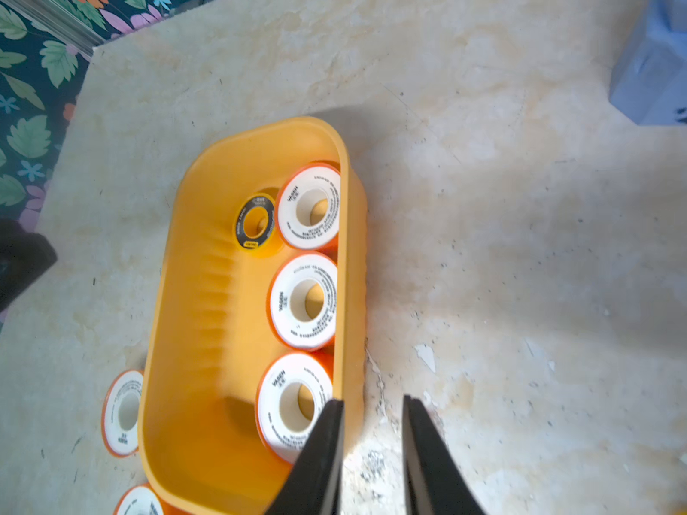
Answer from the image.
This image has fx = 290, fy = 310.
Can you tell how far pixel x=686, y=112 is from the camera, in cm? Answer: 15.6
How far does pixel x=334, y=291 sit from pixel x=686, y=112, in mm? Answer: 240
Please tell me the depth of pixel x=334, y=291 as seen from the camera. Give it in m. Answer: 0.215
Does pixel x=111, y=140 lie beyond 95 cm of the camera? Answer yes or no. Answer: No
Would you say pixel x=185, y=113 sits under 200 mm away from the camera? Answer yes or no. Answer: No
